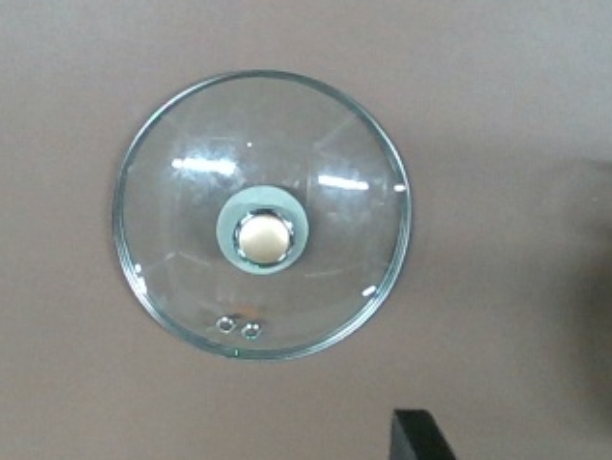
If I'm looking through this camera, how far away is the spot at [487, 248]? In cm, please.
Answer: It's roughly 63.9 cm from the lens.
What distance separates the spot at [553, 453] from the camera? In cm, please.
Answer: Looks like 68.5 cm.
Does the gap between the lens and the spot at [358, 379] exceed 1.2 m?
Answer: No.
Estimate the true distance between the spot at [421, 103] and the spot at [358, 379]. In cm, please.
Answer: About 23.7 cm, straight-line.
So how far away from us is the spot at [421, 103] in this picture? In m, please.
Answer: Depth: 0.605 m.
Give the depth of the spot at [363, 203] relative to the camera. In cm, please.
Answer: The camera is 61.9 cm from the spot at [363, 203].
